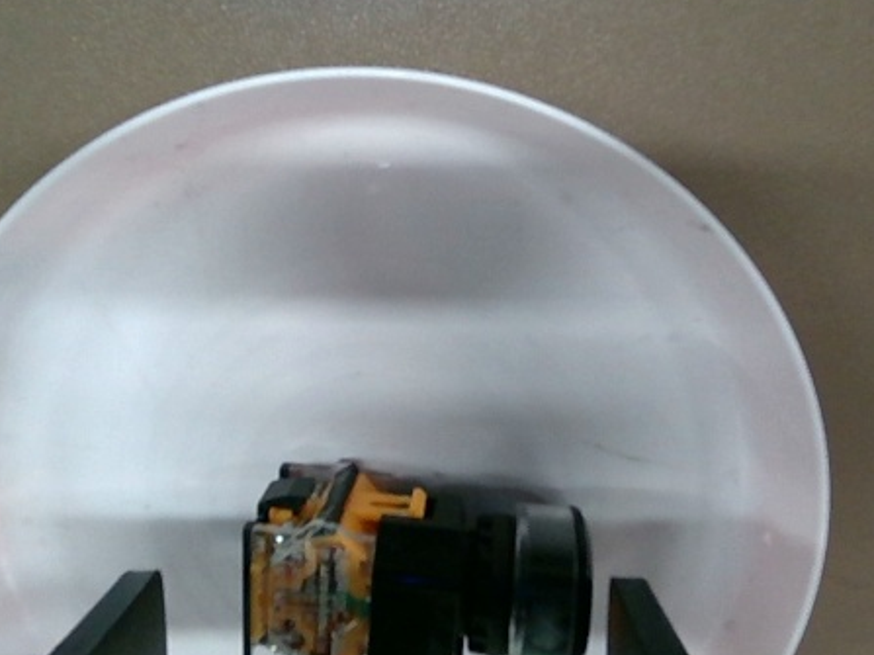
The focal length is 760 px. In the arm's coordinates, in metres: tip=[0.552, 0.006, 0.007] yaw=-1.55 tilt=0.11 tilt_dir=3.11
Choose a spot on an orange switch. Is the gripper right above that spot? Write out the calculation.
Orange switch: pixel (392, 587)
Going straight down, the gripper lands at: (392, 595)
Error right in the picture ≈ 0.001 m
Error up in the picture ≈ 0.013 m
Picture right, in the arm's axes = (cos(yaw), sin(yaw)) = (cos(-1.55), sin(-1.55)) = (0.021, -1.000)
Picture up, in the arm's axes = (-sin(yaw), cos(yaw)) = (1.000, 0.021)
Move = error right × picture right + error up × picture up = 0.001 × (0.021, -1.000) + 0.013 × (1.000, 0.021) = (0.013, -0.001) m
New position = tip + move = (0.552, 0.006) + (0.013, -0.001) = (0.565, 0.005) m
Distance to move = √(0.013² + (-0.001)²) = 0.013 m
Lined up (within 0.02 m)? 0.013 < 0.02, so yes
